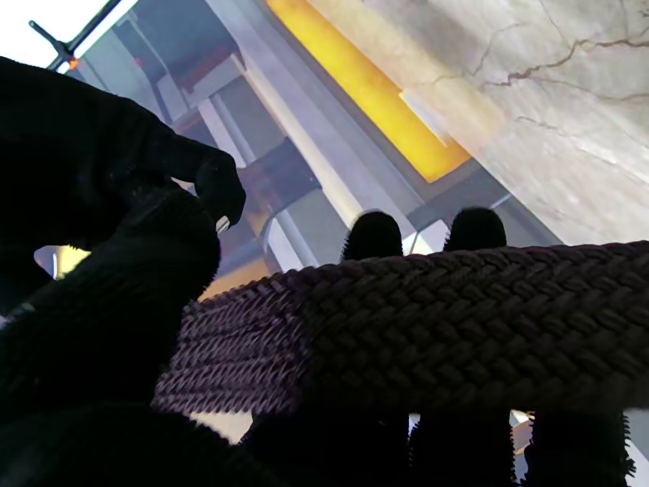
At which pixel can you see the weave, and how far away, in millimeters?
[531,328], 69 millimeters

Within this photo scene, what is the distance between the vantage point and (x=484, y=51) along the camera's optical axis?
29.0cm

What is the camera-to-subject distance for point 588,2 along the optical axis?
0.171 m

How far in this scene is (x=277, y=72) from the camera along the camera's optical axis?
0.716 metres

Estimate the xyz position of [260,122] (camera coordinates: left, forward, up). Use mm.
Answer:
(101, 676, 194)

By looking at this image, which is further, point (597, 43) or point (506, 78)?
point (506, 78)

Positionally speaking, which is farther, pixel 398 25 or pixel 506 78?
pixel 398 25

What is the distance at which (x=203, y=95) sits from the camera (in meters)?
0.763

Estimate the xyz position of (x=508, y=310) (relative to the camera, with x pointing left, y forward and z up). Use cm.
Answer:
(-3.4, 7.2, -1.2)

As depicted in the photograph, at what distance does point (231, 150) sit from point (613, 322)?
656 millimetres

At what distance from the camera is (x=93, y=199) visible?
0.209m

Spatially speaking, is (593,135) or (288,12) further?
(288,12)

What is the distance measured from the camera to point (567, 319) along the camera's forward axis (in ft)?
0.222

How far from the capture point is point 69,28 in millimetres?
891

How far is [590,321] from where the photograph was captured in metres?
0.066

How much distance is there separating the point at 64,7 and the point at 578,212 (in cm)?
100.8

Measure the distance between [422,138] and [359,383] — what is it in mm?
519

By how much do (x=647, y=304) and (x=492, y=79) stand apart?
0.961 feet
